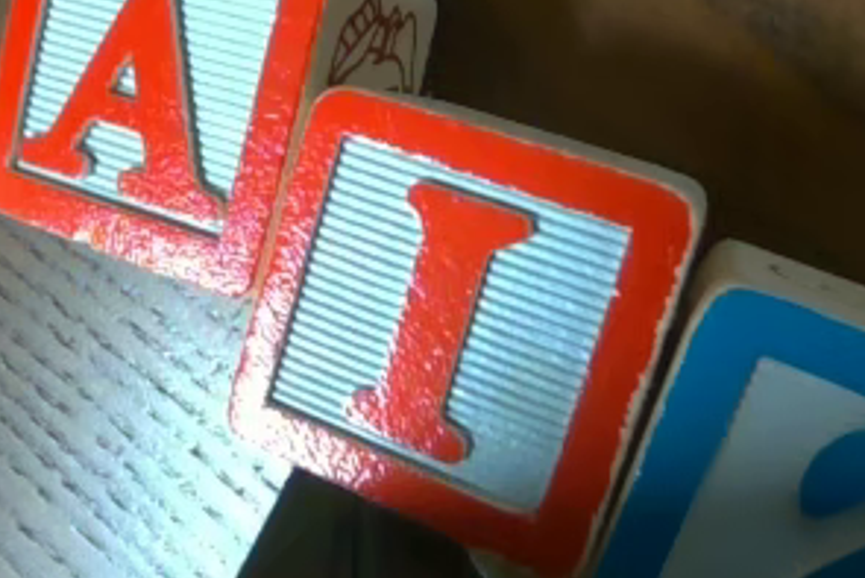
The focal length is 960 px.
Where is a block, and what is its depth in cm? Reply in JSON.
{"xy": [197, 16], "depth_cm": 7.8}
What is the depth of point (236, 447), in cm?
11.1
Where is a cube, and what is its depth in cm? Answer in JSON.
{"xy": [485, 242], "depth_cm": 6.9}
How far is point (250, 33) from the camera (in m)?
0.08
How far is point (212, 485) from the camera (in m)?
0.11
